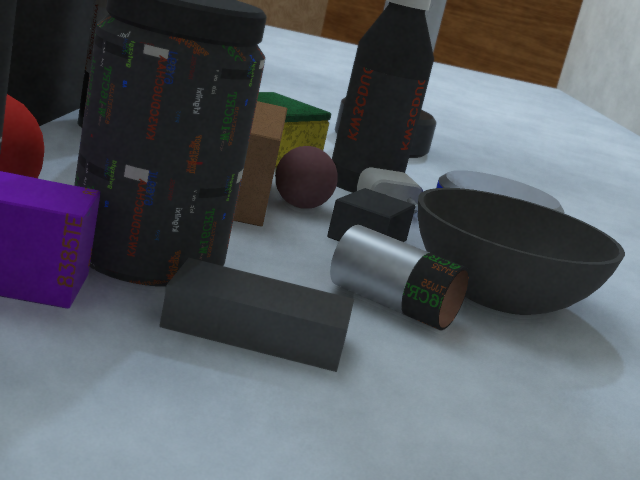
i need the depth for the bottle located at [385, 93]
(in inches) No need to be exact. 25 inches
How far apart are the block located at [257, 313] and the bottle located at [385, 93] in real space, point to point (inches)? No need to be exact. 12 inches
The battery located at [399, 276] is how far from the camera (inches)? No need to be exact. 17 inches
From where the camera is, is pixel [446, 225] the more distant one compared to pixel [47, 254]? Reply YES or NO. YES
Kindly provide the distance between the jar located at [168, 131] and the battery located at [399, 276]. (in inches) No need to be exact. 5 inches
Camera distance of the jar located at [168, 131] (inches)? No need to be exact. 15 inches
